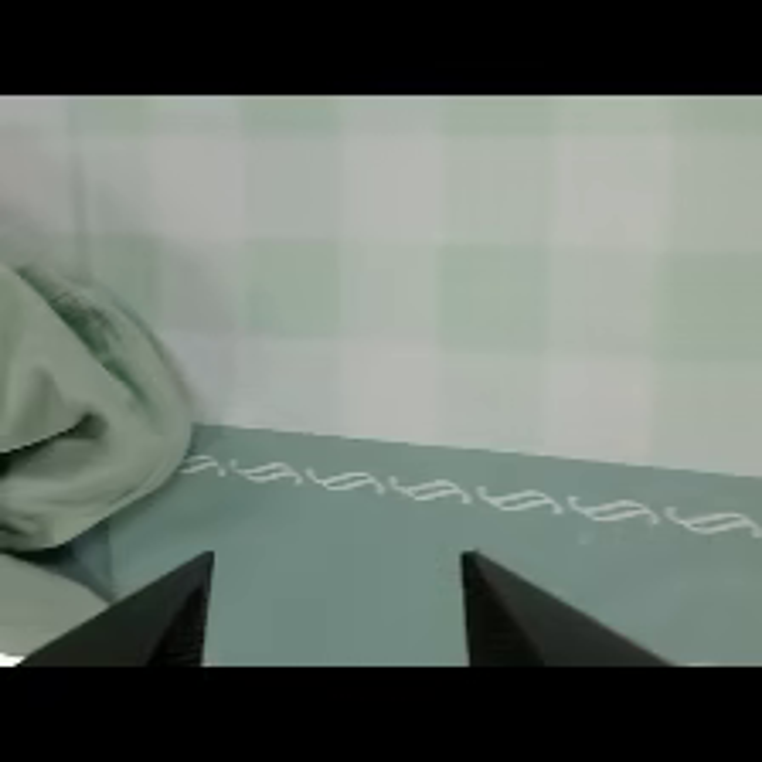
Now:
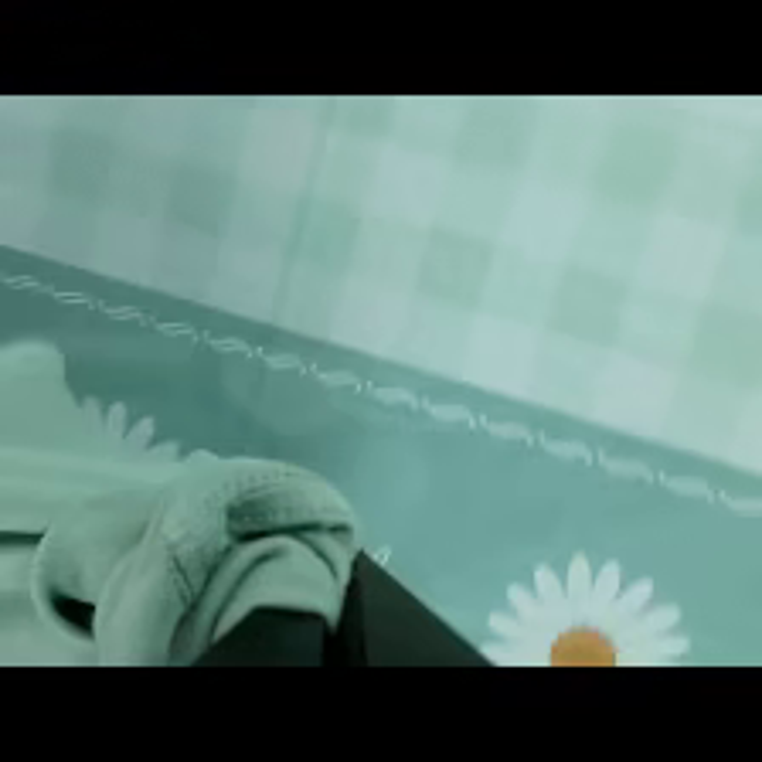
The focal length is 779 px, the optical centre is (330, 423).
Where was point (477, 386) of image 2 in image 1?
[412, 442]
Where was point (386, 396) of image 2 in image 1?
[293, 477]
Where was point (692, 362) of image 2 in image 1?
[723, 353]
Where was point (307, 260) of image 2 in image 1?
[154, 315]
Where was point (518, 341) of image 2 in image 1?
[454, 370]
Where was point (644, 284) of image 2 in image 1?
[622, 249]
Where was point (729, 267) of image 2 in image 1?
out of view
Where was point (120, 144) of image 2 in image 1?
out of view
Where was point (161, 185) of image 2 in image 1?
out of view
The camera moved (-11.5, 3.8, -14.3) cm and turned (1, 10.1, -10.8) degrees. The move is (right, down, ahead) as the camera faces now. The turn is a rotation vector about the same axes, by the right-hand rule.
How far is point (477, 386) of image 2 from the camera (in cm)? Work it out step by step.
In image 1: (412, 442)
Lens distortion: small
Without the rotation = (412, 442) rotated by (-1, -10.1, 10.8) degrees = (269, 458)
Disparity in x = 269 - 477 = -208 px
Pixels from centre = 269 - 330 = -61 px
Depth = (focal length * move right - pixels from centre * move ahead) / disparity = (779 * (-11.5) - (-61) * (-14.3)) / (-208) = (-8958.5 - 872.3) / (-208) = -9830.8 / (-208) = 47.3 cm
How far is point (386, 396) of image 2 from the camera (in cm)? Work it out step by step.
In image 1: (293, 477)
Lens distortion: small
Without the rotation = (293, 477) rotated by (-1, -10.1, 10.8) degrees = (142, 471)
Disparity in x = 142 - 386 = -244 px
Pixels from centre = 142 - 330 = -188 px
Depth = (focal length * move right - pixels from centre * move ahead) / disparity = (779 * (-11.5) - (-188) * (-14.3)) / (-244) = (-8958.5 - 2688.4) / (-244) = -11646.9 / (-244) = 47.7 cm
